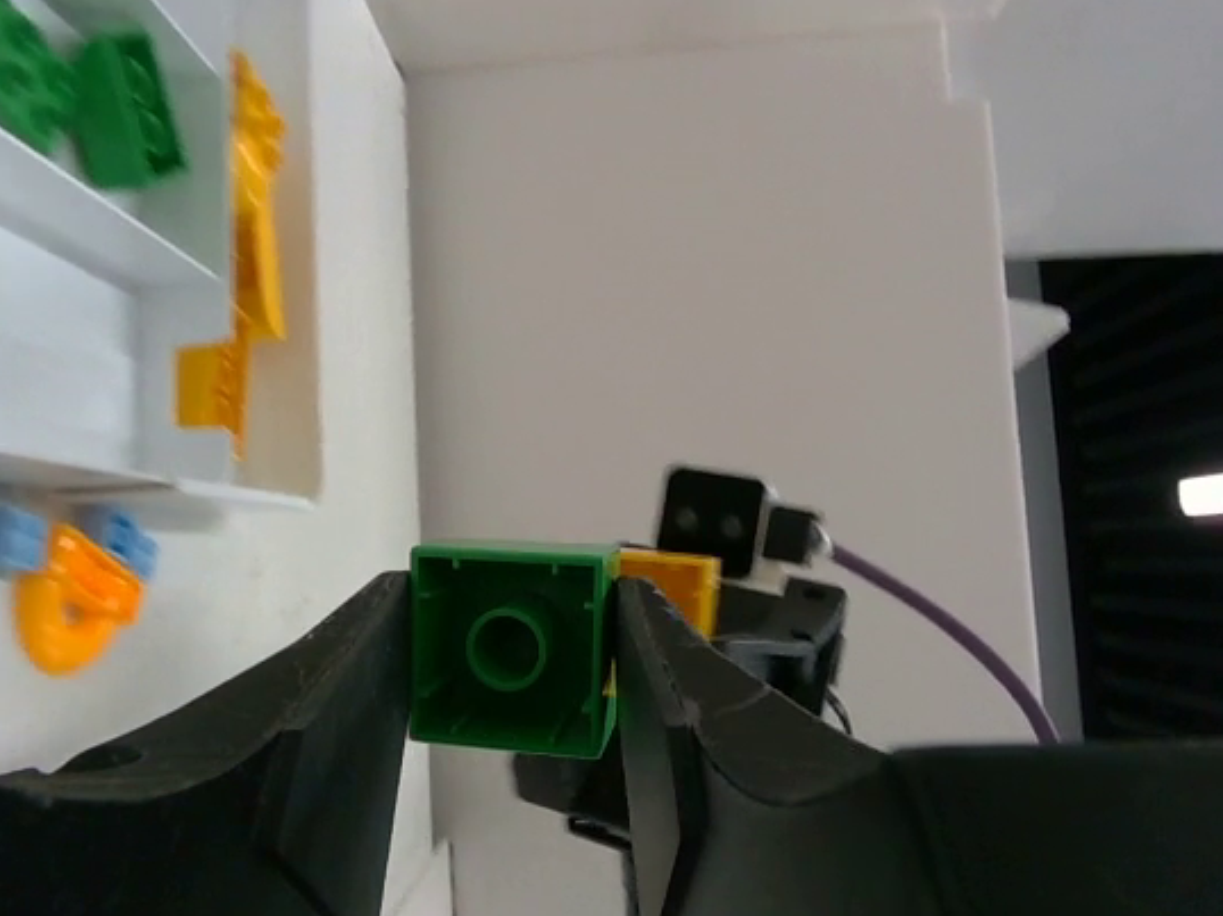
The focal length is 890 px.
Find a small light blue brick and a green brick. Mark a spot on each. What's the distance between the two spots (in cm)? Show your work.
Small light blue brick: at (7, 535), depth ≈ 24.7 cm
Green brick: at (508, 639), depth ≈ 14.8 cm
Gap across the image ≈ 14.7 cm
Depth gap = 24.7 − 14.8 = 9.9 cm
Straight-line distance = √(gap across the image² + depth gap²) = √(14.7² + 9.9²) = 17.7 cm
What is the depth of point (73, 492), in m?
0.273
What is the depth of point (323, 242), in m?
0.562
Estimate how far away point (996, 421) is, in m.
0.795
